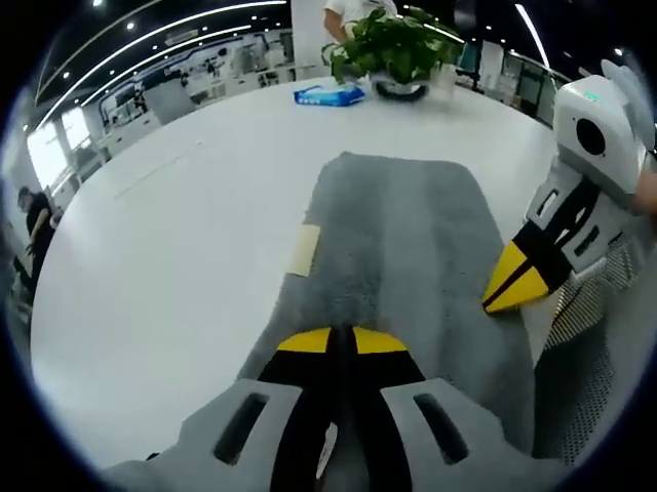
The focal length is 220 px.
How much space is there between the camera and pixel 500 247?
15.6cm

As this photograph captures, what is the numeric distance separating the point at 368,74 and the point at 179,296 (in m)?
0.628

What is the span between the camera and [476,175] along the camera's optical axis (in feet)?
0.811

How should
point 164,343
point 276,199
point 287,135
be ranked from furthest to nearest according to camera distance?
point 287,135 → point 276,199 → point 164,343

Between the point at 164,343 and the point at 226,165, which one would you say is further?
the point at 226,165

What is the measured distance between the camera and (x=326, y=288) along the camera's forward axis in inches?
5.36

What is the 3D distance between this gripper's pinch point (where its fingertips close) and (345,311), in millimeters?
10

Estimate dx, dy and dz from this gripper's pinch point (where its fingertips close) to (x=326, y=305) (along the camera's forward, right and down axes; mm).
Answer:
(4, -4, -9)

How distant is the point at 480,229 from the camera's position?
0.558 feet

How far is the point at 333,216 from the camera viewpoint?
0.176m

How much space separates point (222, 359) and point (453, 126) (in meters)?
0.536

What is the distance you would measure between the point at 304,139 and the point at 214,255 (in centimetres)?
23.1

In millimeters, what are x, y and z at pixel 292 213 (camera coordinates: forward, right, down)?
(200, -42, -23)

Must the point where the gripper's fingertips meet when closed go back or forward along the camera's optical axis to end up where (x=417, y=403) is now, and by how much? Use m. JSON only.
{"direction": "back", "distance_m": 0.070}

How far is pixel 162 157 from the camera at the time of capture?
350 mm

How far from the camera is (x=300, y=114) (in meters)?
0.420

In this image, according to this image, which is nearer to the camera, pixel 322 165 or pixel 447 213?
pixel 447 213

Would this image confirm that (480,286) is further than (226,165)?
No

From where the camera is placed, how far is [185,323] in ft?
0.414

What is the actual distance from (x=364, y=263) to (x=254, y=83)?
268.2 centimetres

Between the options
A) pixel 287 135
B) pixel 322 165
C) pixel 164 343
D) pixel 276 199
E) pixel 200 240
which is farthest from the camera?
pixel 287 135

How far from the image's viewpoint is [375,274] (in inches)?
5.62

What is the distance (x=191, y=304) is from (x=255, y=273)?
6.1cm

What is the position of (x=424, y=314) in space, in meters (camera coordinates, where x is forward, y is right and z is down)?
(0.124, 0.055, 0.048)

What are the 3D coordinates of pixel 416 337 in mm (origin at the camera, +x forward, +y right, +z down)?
(114, 47, 59)

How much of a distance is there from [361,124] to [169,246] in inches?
14.04

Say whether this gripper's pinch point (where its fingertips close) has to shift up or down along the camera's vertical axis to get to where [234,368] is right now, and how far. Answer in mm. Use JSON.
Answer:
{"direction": "down", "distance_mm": 32}
